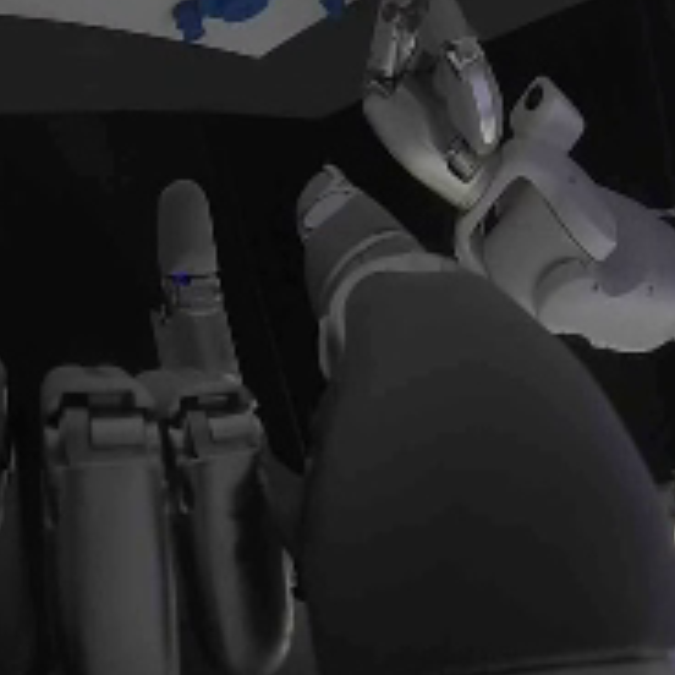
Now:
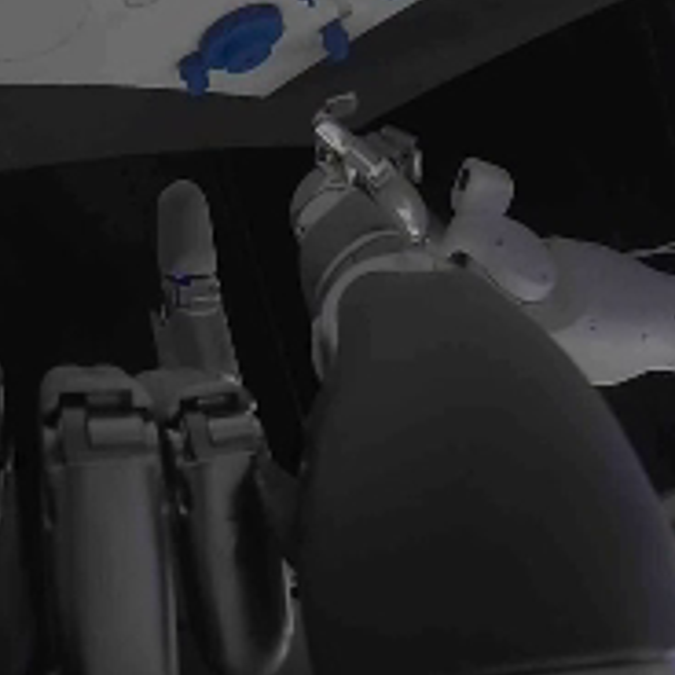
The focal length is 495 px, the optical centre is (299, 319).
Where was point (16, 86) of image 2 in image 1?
[7, 18]
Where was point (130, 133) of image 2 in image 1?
[121, 84]
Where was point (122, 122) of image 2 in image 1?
[114, 71]
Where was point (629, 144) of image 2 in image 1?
[623, 139]
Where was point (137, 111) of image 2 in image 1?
[129, 60]
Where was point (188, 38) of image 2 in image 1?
out of view
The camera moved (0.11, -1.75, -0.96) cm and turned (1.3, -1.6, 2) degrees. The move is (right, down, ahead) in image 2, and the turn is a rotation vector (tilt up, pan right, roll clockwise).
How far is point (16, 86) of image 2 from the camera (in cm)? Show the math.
Match in image 1: (7, 18)
Lens distortion: too large to triangulate
Depth ~ 25.8 cm
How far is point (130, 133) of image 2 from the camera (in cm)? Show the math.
Match in image 1: (121, 84)
Lens distortion: too large to triangulate
Depth ~ 42.4 cm
